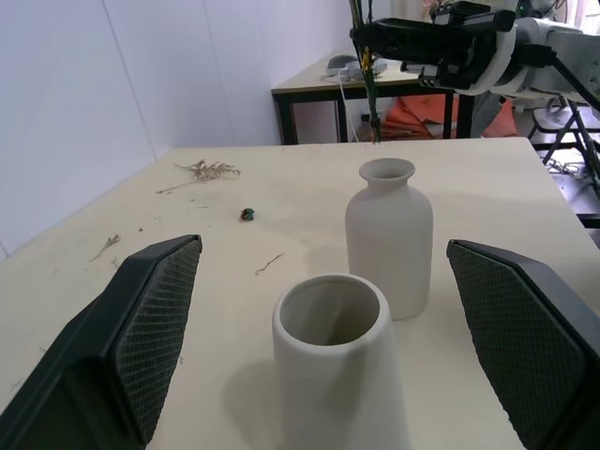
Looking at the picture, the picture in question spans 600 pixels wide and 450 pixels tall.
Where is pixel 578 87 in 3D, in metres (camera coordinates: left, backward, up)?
(-0.225, -0.295, 0.112)

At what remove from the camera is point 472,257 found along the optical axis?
91 millimetres

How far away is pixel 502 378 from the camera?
7.8cm

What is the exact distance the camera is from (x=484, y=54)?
28.3 cm

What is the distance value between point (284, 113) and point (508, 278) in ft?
4.23

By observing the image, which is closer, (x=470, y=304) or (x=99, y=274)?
(x=470, y=304)

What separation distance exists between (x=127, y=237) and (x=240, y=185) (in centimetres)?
20.9

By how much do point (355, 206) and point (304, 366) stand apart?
16.4 centimetres

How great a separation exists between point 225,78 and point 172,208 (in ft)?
1.75

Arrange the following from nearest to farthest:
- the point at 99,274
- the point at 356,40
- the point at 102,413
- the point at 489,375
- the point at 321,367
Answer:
the point at 102,413 < the point at 489,375 < the point at 321,367 < the point at 356,40 < the point at 99,274

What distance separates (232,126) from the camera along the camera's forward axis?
1040 mm

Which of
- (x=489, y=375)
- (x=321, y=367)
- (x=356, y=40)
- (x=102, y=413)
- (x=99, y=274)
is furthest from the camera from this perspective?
(x=99, y=274)

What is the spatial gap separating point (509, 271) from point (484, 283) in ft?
0.04

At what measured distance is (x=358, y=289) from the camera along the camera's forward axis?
204 millimetres

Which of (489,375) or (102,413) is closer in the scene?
(102,413)

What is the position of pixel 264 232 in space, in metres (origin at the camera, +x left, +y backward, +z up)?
(0.046, -0.492, -0.008)

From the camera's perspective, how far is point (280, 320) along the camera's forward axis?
186 millimetres

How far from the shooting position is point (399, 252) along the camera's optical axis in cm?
29.5

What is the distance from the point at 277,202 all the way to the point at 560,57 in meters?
0.38

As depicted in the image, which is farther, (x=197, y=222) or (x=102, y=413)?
(x=197, y=222)

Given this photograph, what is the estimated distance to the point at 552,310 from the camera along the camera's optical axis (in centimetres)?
6.4

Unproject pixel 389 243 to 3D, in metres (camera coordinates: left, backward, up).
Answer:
(-0.071, -0.291, -0.013)

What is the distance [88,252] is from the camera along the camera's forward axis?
51.0cm
